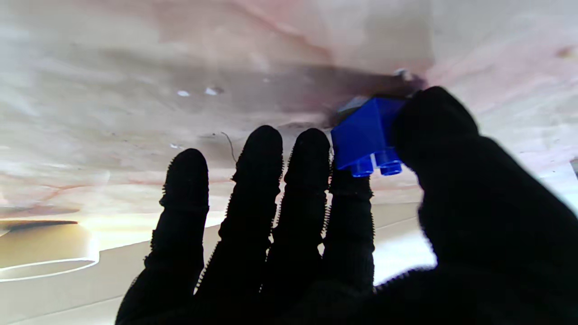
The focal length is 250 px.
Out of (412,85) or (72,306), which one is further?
(72,306)

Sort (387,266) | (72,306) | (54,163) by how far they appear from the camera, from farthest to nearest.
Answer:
(387,266) > (72,306) > (54,163)

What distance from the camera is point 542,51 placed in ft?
0.268

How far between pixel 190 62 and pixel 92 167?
0.417 ft

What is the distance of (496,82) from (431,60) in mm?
40

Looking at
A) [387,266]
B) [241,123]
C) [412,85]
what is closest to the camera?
[412,85]

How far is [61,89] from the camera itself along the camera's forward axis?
84mm

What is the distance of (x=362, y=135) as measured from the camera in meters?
0.096

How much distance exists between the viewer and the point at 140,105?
0.097 m

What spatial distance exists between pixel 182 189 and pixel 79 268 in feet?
1.038

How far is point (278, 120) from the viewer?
0.115 meters

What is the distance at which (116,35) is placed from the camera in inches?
2.59

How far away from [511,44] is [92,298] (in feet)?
1.390

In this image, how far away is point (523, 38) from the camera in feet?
0.248

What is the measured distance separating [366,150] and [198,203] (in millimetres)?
75

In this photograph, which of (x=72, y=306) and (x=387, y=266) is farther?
(x=387, y=266)

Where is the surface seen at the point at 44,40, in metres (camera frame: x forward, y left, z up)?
(0.065, 0.063, 0.033)

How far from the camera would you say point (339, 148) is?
0.360 feet

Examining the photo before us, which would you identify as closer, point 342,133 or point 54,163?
point 342,133

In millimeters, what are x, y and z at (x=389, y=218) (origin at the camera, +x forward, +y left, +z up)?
(430, -190, -99)

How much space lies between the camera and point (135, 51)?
0.234 ft

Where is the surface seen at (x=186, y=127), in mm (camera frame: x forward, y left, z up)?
(117, 45, 16)

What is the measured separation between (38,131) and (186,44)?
0.309 feet
